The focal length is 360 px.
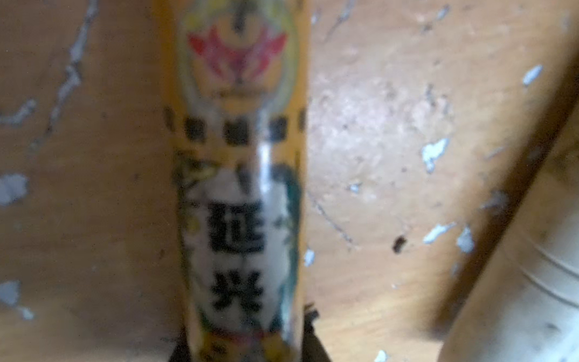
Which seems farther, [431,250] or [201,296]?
[431,250]

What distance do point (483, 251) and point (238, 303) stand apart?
0.073m

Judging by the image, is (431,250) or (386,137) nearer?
(386,137)

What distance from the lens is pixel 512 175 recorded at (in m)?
0.094

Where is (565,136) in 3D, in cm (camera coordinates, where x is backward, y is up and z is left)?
(-8.3, 0.9, -5.6)

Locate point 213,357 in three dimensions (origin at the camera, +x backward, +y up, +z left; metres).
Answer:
(-0.070, -0.031, 0.015)

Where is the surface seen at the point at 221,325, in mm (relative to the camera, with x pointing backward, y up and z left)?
(-66, -24, 13)

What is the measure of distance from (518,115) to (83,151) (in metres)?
0.089

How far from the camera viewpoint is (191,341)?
0.236ft

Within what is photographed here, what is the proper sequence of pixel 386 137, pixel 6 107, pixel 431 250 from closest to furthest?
pixel 6 107, pixel 386 137, pixel 431 250

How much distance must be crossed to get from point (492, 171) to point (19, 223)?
0.103 meters

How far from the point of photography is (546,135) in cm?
9.0

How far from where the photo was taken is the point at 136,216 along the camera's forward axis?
0.234ft

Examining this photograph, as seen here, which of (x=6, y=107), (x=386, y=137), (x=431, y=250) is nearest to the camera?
(x=6, y=107)

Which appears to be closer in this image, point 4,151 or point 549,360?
point 4,151

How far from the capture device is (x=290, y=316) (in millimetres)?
71

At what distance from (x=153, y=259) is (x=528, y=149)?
88 millimetres

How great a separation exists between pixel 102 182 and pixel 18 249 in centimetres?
2.3

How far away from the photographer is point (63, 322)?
81mm

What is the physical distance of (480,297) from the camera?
3.97 inches

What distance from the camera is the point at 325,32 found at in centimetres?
6.2

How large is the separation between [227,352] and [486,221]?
7.1 centimetres

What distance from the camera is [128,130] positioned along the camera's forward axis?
2.42 inches
